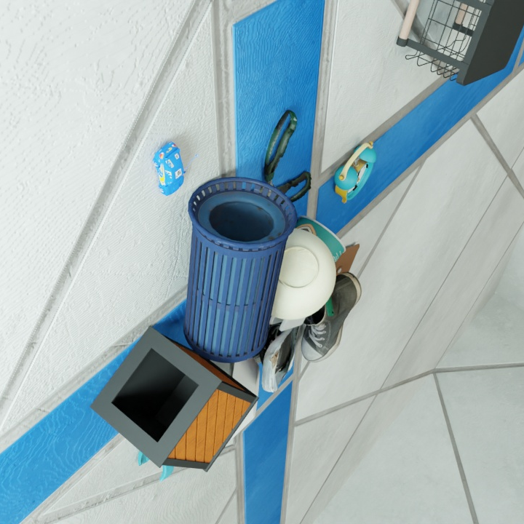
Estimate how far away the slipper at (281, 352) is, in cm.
127.4
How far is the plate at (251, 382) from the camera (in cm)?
121.3
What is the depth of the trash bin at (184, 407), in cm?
99.5
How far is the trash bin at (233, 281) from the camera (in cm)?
93.5
